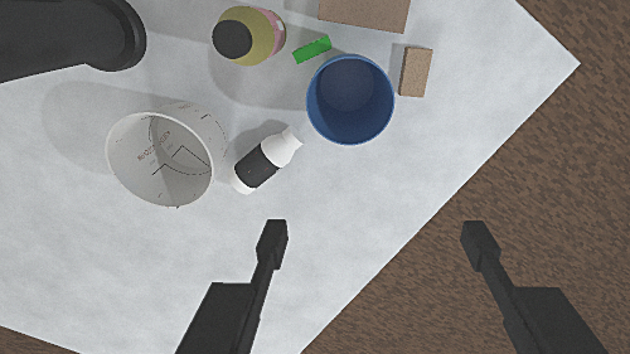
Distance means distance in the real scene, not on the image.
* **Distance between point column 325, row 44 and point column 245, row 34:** 0.109m
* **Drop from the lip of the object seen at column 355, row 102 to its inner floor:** 0.100m
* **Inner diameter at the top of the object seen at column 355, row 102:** 0.087m
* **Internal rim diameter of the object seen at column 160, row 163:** 0.115m
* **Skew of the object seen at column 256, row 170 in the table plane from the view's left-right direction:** 41 degrees
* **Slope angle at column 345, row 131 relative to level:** 87 degrees
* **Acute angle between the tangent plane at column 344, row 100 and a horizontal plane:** 0 degrees
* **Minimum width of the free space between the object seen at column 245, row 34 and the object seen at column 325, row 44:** 0.016m
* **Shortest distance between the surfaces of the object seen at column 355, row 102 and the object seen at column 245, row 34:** 0.047m
